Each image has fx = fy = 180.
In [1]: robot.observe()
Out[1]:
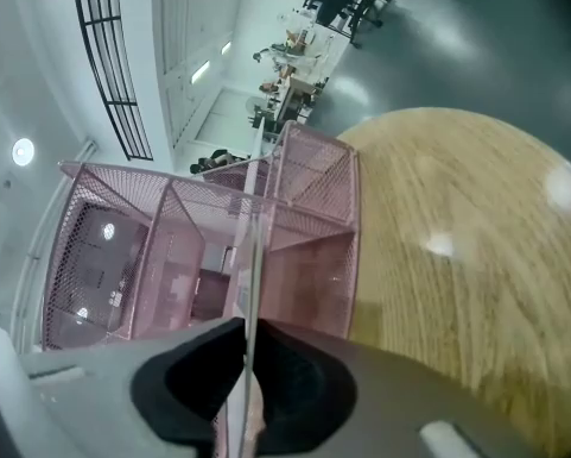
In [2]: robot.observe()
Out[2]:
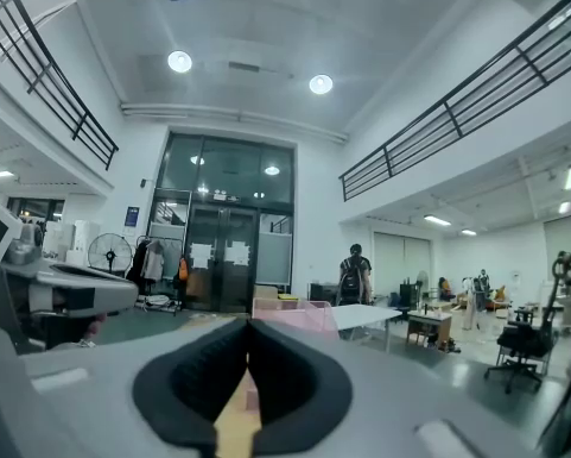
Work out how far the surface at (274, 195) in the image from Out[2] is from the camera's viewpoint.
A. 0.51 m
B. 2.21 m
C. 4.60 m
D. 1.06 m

C

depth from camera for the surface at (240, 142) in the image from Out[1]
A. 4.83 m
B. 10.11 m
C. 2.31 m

A

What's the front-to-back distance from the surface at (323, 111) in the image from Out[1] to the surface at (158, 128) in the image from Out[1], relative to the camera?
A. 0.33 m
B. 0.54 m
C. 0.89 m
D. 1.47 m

B

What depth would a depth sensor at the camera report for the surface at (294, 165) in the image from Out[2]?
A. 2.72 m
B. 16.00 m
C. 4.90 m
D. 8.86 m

C

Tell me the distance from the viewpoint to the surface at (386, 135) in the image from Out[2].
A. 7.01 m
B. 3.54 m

B

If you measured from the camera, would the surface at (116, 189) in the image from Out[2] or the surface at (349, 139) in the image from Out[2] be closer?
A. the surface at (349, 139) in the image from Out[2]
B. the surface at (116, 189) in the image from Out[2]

B

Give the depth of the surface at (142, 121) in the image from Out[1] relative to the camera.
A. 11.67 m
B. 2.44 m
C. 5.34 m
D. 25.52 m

B

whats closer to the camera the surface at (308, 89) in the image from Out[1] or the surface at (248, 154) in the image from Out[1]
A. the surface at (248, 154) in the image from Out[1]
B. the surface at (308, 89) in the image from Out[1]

B

